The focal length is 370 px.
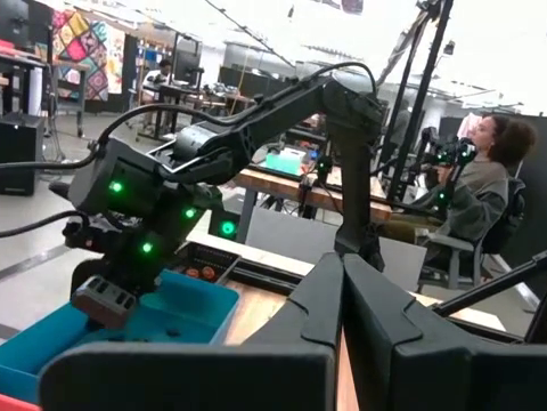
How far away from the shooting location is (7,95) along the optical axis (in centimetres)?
378.4

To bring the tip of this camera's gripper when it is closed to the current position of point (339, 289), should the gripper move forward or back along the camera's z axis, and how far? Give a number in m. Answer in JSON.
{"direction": "back", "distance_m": 0.030}

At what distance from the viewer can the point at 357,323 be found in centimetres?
8.0

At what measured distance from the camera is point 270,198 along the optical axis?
1837 mm

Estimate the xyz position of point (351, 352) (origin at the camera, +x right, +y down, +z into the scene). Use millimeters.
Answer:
(19, 36, 87)

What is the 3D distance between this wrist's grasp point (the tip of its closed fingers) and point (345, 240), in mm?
576

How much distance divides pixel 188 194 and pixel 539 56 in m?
5.151

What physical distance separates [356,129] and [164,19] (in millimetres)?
5558

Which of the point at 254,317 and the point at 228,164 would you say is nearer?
the point at 228,164

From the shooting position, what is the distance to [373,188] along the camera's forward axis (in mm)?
2020

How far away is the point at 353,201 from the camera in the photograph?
0.625 m

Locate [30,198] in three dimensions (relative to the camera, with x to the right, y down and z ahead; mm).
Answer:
(-1949, -58, 3165)

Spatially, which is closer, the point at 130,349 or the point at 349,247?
the point at 130,349

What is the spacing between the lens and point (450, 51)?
4411 mm

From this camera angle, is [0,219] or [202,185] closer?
[202,185]

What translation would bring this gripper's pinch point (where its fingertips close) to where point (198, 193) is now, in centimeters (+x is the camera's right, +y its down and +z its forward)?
(-10.2, -3.3, 30.8)

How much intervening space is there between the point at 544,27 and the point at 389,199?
3.784 metres

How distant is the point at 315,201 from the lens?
1.735 metres

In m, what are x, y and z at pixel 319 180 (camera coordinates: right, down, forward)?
(0.232, -0.121, 1.824)

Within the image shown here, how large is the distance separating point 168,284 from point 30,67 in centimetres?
408.6

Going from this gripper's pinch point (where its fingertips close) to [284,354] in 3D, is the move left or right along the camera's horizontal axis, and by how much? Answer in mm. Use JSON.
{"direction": "left", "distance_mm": 20}

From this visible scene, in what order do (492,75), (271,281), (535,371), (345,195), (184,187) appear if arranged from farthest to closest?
(492,75), (271,281), (345,195), (184,187), (535,371)

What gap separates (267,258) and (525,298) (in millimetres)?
3158

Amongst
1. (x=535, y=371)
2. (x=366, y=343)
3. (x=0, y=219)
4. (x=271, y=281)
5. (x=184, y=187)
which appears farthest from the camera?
(x=0, y=219)

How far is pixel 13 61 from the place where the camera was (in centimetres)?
363.8

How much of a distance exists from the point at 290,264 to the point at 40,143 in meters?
3.171

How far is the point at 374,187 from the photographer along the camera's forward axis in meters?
2.042
